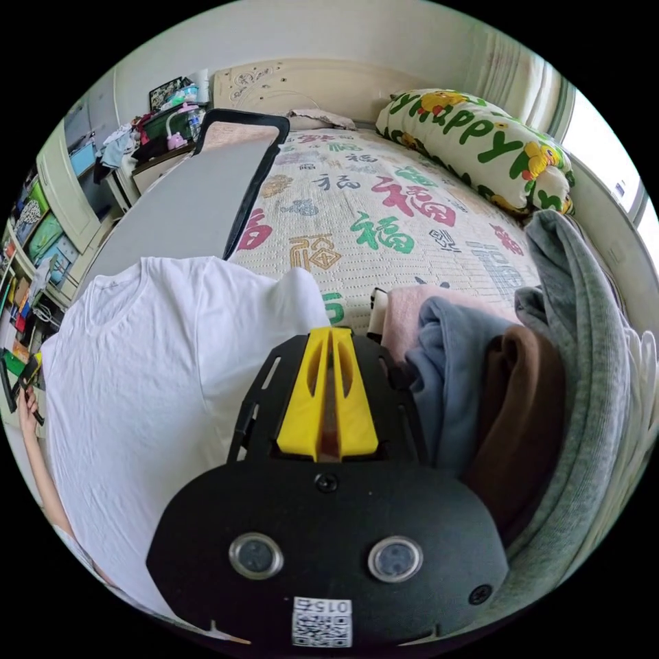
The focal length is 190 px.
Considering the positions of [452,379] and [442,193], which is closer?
[452,379]

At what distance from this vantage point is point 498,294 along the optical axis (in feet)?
0.93

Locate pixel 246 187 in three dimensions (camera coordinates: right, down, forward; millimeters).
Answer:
(-208, -366, 375)

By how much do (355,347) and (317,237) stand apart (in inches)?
10.32

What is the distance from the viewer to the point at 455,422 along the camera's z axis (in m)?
0.08

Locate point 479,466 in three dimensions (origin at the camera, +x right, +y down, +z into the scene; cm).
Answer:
(7.2, 6.3, 6.2)

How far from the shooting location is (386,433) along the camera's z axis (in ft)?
0.20

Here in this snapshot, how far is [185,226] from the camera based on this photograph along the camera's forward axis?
0.30m

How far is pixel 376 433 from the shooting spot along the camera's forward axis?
0.06m

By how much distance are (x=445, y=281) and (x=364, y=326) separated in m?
0.17

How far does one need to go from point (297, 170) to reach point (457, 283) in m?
0.54

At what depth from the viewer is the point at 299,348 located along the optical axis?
10.1 centimetres

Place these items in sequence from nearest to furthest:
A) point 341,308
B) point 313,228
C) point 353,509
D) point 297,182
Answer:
1. point 353,509
2. point 341,308
3. point 313,228
4. point 297,182

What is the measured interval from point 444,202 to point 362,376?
24.32 inches

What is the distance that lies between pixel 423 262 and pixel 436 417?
27.3 cm

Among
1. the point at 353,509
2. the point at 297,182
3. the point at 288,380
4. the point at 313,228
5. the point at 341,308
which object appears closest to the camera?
the point at 353,509

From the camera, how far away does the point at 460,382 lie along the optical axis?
87 mm

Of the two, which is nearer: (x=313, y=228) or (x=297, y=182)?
(x=313, y=228)

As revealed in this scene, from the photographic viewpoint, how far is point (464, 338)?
3.74 inches

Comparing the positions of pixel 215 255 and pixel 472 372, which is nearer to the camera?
pixel 472 372

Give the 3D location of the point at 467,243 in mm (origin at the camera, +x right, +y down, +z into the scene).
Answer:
(308, -204, 341)

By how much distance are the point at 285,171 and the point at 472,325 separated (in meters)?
0.62

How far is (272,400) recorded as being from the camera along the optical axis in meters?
0.07
